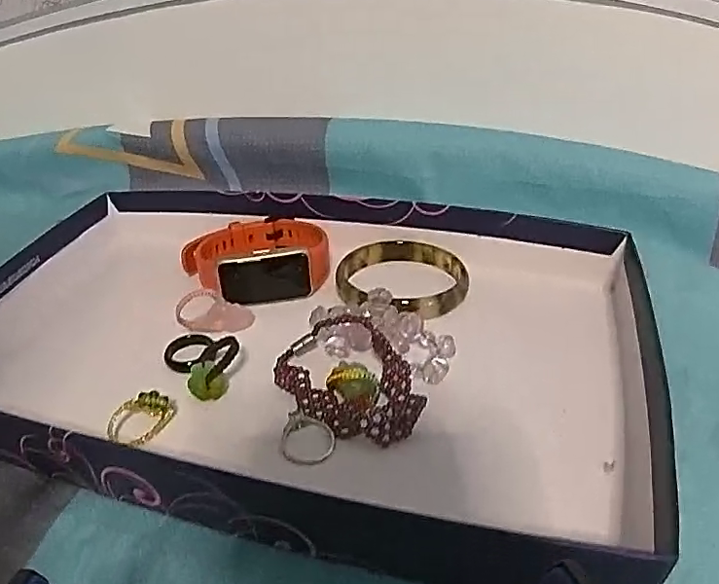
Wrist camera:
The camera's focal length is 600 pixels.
distance from camera to the spot at pixel (717, 482)	176 millimeters
the spot at pixel (637, 403) distance from lens	197 millimeters
the spot at pixel (36, 406) or the spot at pixel (348, 473) in front	the spot at pixel (348, 473)
camera depth of the spot at pixel (88, 18)	409 millimeters
